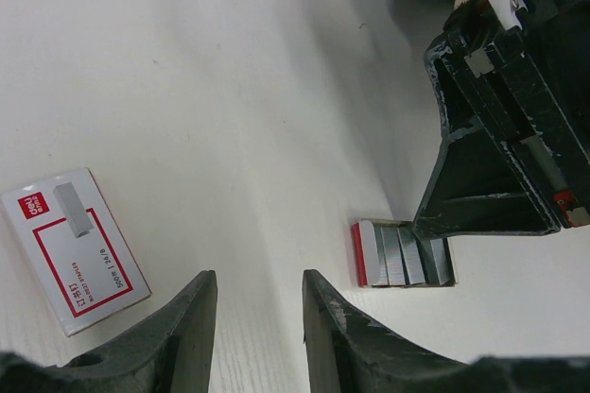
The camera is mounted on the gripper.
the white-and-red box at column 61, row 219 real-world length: 6.8 centimetres
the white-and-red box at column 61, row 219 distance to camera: 18.1 centimetres
